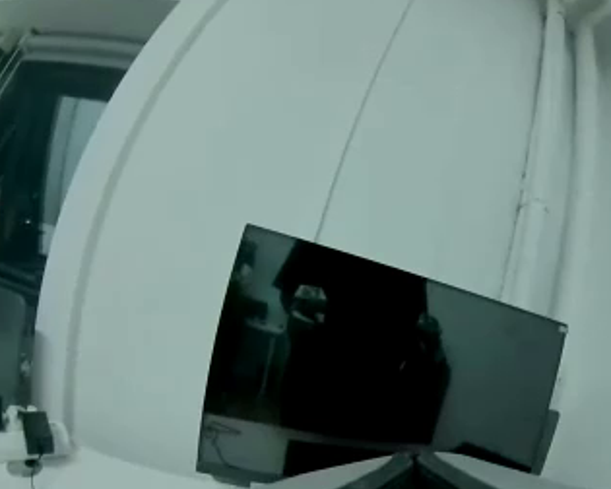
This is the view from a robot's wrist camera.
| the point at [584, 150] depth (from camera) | 71.7 cm |
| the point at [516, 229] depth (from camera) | 68.9 cm |
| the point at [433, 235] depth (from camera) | 69.1 cm |
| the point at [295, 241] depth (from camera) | 43.9 cm |
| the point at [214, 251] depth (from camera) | 65.8 cm |
